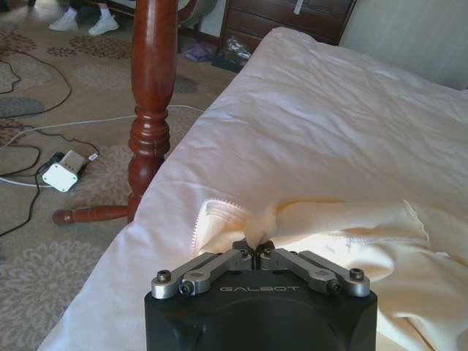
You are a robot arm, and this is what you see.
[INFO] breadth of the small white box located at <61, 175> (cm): 9.3
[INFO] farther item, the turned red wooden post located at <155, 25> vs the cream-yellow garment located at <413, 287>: turned red wooden post
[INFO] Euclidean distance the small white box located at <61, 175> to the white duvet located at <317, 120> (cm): 94.8
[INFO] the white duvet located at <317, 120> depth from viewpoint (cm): 63.5
